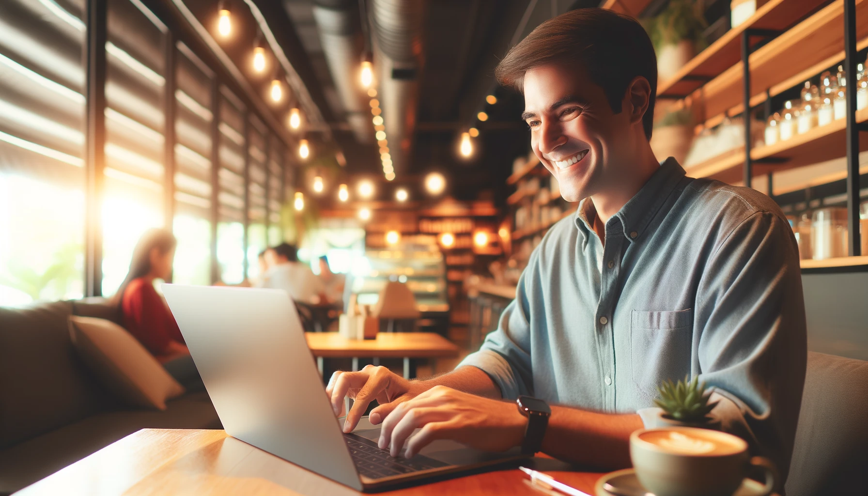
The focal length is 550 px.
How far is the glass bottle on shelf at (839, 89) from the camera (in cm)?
208.8
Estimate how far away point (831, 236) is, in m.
2.00
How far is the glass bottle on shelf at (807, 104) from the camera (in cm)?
227.7
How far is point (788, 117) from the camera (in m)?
2.39
